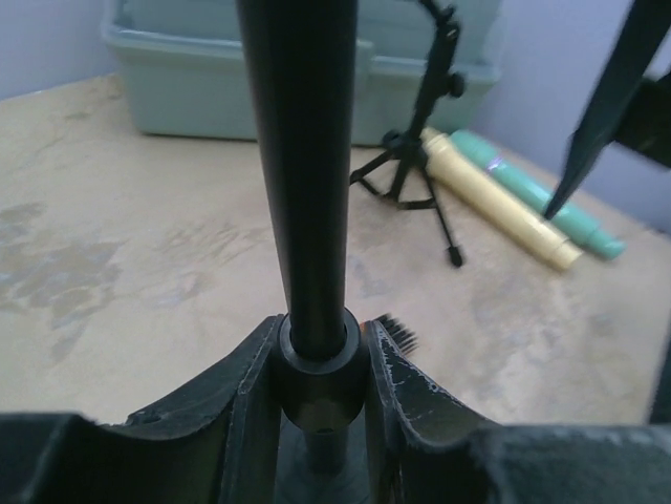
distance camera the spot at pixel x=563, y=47 22.8 inches
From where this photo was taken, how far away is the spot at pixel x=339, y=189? 2.5 inches
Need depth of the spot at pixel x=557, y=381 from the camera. 14.8 inches
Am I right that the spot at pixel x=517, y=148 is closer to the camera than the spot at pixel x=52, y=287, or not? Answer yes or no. no
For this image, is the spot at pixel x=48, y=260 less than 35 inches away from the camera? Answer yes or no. yes
